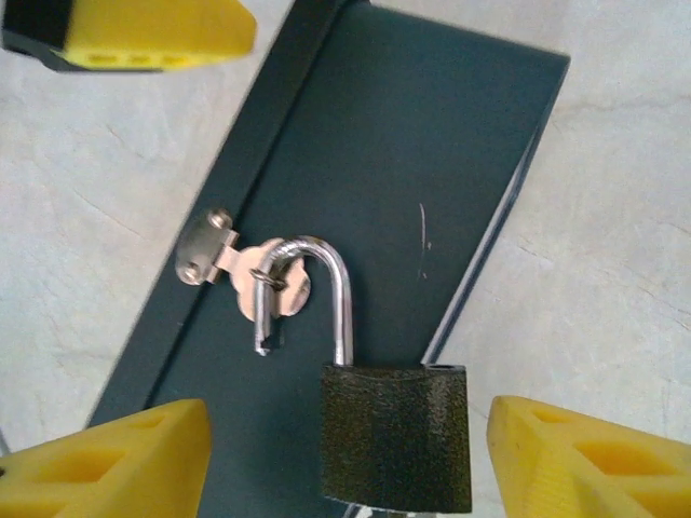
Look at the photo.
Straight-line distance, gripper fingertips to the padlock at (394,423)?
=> 0.5 inches
